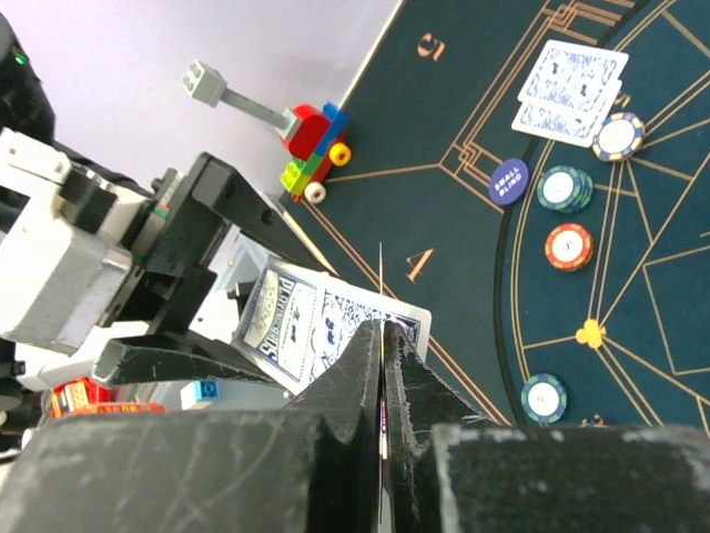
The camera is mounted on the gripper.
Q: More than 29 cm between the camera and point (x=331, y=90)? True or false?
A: True
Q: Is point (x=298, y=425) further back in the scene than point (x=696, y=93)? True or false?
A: False
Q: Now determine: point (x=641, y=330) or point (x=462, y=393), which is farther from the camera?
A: point (x=462, y=393)
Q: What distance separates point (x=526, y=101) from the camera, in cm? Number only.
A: 47.7
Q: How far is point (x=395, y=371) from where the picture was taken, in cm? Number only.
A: 10.0
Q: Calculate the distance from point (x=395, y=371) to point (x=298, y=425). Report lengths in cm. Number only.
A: 6.8
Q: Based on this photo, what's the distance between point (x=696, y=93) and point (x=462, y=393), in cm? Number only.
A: 33.3
